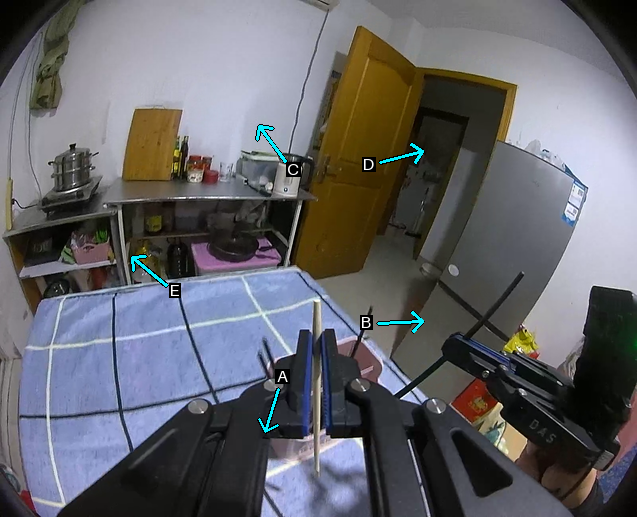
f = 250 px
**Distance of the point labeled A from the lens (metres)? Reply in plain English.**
Somewhere near 0.064 metres.

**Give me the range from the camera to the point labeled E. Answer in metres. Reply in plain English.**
Close to 1.156 metres.

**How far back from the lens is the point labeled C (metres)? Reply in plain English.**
It's about 1.394 metres away.

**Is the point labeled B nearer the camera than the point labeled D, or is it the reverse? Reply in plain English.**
The point labeled B, I think.

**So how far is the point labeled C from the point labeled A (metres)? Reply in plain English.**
Straight line: 1.719 metres.

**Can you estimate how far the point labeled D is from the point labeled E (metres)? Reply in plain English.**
approx 3.802 metres

